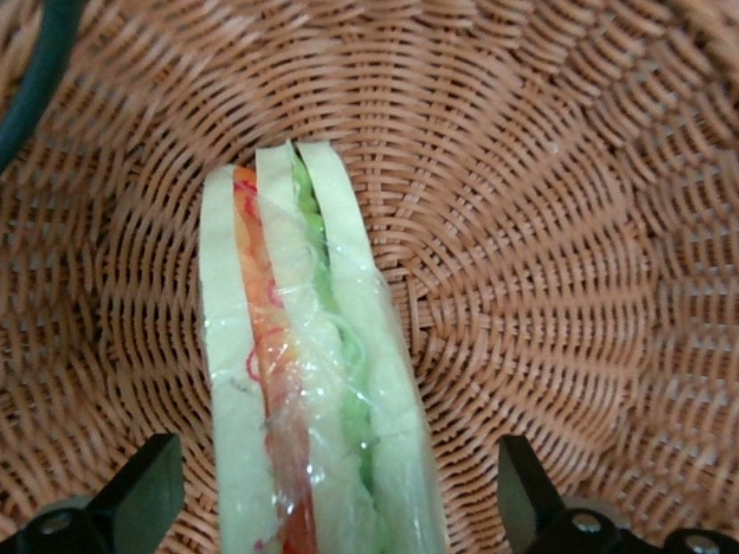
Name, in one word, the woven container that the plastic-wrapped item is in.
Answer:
Basket
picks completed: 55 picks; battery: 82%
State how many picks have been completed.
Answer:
55 picks
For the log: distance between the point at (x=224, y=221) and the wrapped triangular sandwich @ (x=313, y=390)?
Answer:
6.4 cm.
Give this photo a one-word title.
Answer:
Sandwich
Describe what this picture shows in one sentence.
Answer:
A plastic-wrapped sandwich with orange-red and green fillings lies in a brown wicker basket, with dark gripper fingers at the lower edges.
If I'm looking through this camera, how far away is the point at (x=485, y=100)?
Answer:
19.5 cm.
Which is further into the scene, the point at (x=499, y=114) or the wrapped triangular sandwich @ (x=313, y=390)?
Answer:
The point at (x=499, y=114).
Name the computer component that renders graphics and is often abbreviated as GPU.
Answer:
Graphics processing unit
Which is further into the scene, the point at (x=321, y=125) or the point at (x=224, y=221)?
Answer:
The point at (x=321, y=125).
